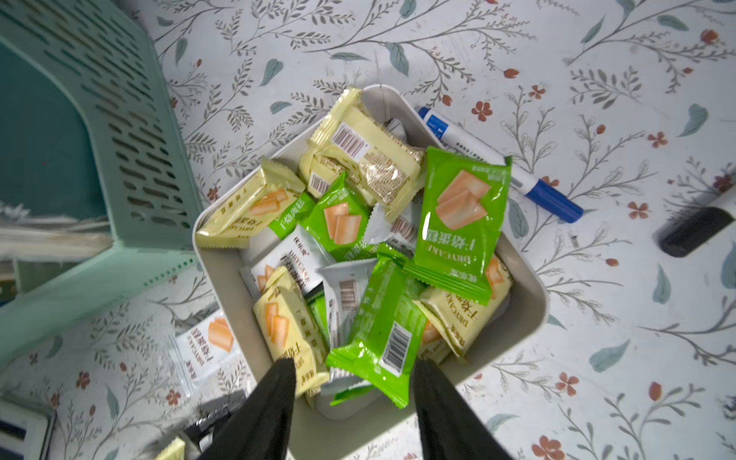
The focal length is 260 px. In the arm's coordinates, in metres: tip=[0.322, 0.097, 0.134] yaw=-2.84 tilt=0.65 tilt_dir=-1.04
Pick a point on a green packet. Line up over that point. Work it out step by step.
Green packet: at (378, 334)
Spot straight below the gripper: (376, 333)
Offset right in the image ≈ 0.001 m
Offset up in the image ≈ 0.000 m
Image right, in the arm's axes = (cos(yaw), sin(yaw)) = (cos(-2.84), sin(-2.84)) = (-0.955, -0.297)
Image up, in the arm's axes = (-sin(yaw), cos(yaw)) = (0.297, -0.955)
Move = offset right × image right + offset up × image up = 0.001 × (-0.955, -0.297) + 0.000 × (0.297, -0.955) = (-0.001, 0.000) m
Target = tip + move = (0.322, 0.097) + (-0.001, 0.000) = (0.321, 0.097) m
Length of the move = √((-0.001)² + 0.000²) = 0.001 m
Already lined up (within 0.02 m)? 0.001 < 0.02, so yes
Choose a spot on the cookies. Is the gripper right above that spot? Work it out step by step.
Cookies: at (350, 222)
Spot straight below the gripper: (376, 333)
Offset right in the image ≈ -0.023 m
Offset up in the image ≈ 0.069 m
Image right, in the arm's axes = (cos(yaw), sin(yaw)) = (cos(-2.84), sin(-2.84)) = (-0.955, -0.297)
Image up, in the arm's axes = (-sin(yaw), cos(yaw)) = (0.297, -0.955)
Move = offset right × image right + offset up × image up = -0.023 × (-0.955, -0.297) + 0.069 × (0.297, -0.955) = (0.042, -0.059) m
Target = tip + move = (0.322, 0.097) + (0.042, -0.059) = (0.364, 0.038) m
Length of the move = √(0.042² + (-0.059)²) = 0.072 m
Lined up (within 0.02 m)? 0.072 ≥ 0.02, so no
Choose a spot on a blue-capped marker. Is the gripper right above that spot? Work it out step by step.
Blue-capped marker: at (554, 201)
Spot straight below the gripper: (376, 333)
Offset right in the image ≈ 0.130 m
Offset up in the image ≈ 0.084 m
Image right, in the arm's axes = (cos(yaw), sin(yaw)) = (cos(-2.84), sin(-2.84)) = (-0.955, -0.297)
Image up, in the arm's axes = (-sin(yaw), cos(yaw)) = (0.297, -0.955)
Move = offset right × image right + offset up × image up = 0.130 × (-0.955, -0.297) + 0.084 × (0.297, -0.955) = (-0.099, -0.119) m
Target = tip + move = (0.322, 0.097) + (-0.099, -0.119) = (0.223, -0.022) m
Length of the move = √((-0.099)² + (-0.119)²) = 0.155 m
Lined up (within 0.02 m)? 0.155 ≥ 0.02, so no
